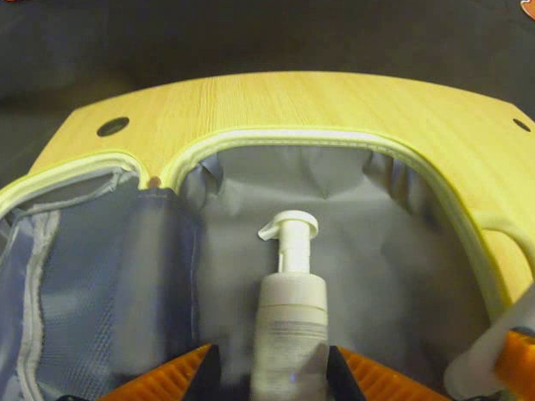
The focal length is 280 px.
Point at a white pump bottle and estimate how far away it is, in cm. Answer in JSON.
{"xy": [292, 318], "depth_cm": 14.9}
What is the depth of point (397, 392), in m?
0.089
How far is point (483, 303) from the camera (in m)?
0.153
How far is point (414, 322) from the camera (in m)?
0.181
